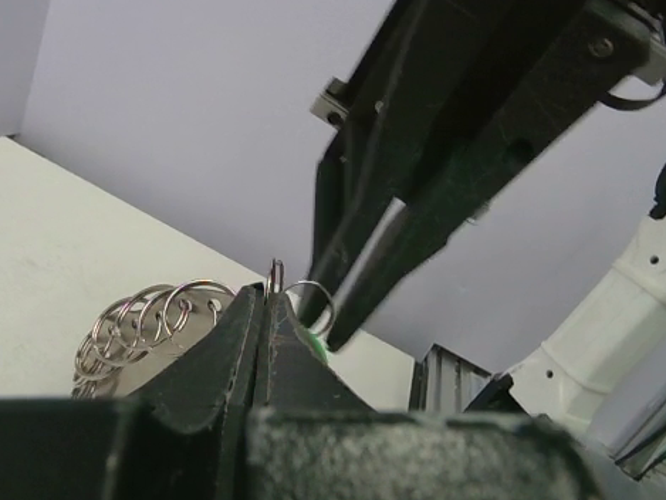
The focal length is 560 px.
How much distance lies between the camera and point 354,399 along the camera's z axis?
79 millimetres

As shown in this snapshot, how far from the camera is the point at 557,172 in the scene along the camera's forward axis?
736mm

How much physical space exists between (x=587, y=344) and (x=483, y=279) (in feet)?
1.088

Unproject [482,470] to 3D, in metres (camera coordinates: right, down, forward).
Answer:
(0.008, 0.012, 0.033)

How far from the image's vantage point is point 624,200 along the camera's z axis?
73.2 cm

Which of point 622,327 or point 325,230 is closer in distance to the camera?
point 325,230

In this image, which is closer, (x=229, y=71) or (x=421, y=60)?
(x=421, y=60)

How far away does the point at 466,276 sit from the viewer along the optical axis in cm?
80.3

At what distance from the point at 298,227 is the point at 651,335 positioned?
485 mm

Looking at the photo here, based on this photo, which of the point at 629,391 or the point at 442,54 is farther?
the point at 629,391

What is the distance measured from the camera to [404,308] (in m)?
0.836

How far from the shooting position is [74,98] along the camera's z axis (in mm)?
832

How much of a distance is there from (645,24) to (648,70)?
0.016 meters

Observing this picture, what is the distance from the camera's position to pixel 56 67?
82.2 centimetres

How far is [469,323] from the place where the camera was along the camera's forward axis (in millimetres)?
823

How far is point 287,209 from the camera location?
820mm

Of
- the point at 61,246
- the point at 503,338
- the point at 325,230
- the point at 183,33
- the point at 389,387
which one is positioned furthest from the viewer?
the point at 503,338

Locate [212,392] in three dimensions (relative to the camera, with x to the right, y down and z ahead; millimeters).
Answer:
(-17, 21, 80)

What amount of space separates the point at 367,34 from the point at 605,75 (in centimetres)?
61.4

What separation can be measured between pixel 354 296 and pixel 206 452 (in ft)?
0.411

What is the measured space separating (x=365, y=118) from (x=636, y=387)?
75.2cm

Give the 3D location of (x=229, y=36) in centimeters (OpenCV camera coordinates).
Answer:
(-14.4, -29.7, 75.8)

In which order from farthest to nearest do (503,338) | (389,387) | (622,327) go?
1. (503,338)
2. (389,387)
3. (622,327)
